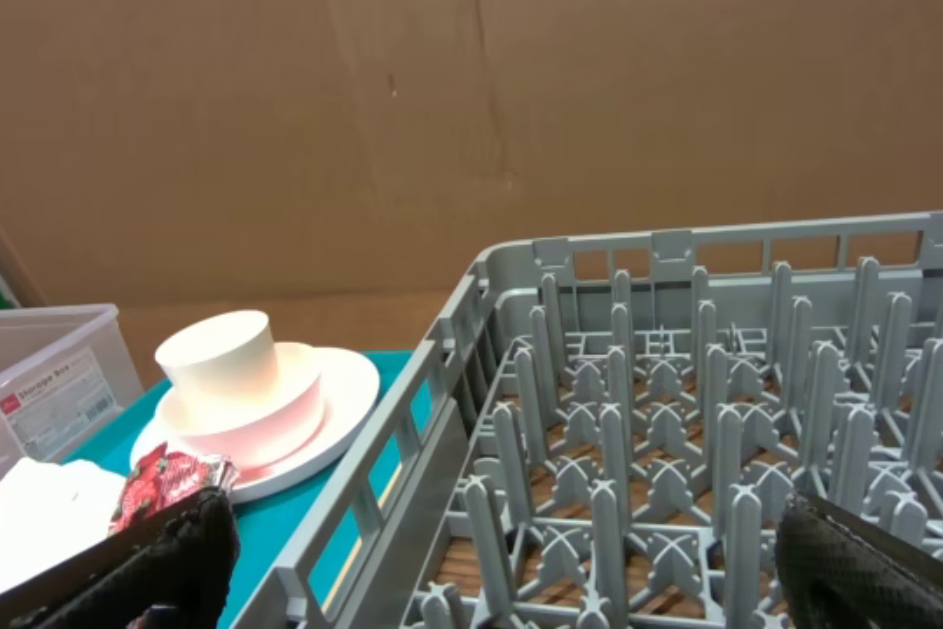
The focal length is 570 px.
> Suppose the red wrapper gets bumped rightward in the photo. Does that move it toward the centre? Answer in JSON.
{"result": "yes"}
> Should the operator aim the camera further right or left to push the red wrapper out of the frame sooner? Answer in JSON.
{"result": "right"}
> With x increasing rightward, is the step dx from the pink bowl @ (257, 437) to the image centre positive? Answer in JSON.
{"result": "yes"}
